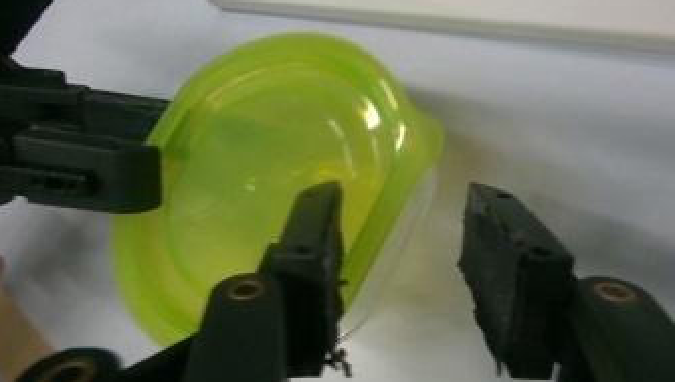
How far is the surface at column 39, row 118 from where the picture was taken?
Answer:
17.4 cm
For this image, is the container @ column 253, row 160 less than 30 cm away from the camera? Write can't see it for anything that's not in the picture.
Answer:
yes
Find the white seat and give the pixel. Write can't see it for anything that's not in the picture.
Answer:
can't see it
